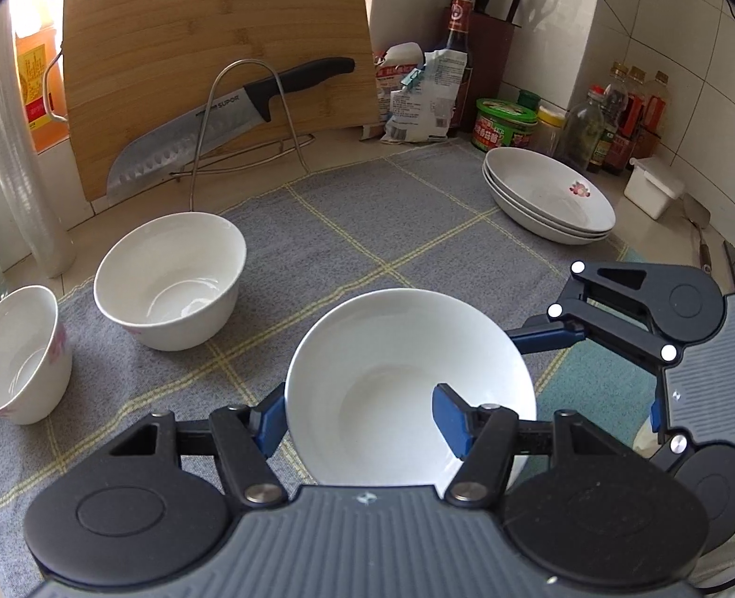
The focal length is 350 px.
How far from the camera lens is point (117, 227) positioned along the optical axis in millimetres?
305

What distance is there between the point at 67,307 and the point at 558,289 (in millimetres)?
455

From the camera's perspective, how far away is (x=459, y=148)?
1.629 feet

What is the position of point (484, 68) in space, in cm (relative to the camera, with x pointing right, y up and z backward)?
(19.9, 39.4, -48.3)

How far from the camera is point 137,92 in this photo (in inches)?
9.19

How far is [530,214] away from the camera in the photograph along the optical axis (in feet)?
1.072

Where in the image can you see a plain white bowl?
(408, 386)

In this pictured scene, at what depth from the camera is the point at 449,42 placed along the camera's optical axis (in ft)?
1.382

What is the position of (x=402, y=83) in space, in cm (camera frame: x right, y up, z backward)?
(4.9, 30.2, -42.5)

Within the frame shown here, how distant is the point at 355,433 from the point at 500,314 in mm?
175

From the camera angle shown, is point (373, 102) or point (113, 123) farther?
point (373, 102)

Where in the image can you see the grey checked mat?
(351, 226)

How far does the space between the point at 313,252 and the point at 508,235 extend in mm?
208

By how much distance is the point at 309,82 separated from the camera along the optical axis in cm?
31.7

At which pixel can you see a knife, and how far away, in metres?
(229, 122), 0.298 metres

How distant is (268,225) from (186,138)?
12.3 cm

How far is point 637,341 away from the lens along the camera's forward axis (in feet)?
0.378

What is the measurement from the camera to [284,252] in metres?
0.294

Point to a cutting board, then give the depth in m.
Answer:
(220,80), 0.273 m

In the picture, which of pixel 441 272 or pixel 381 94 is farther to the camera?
pixel 381 94

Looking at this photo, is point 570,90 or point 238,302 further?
point 570,90
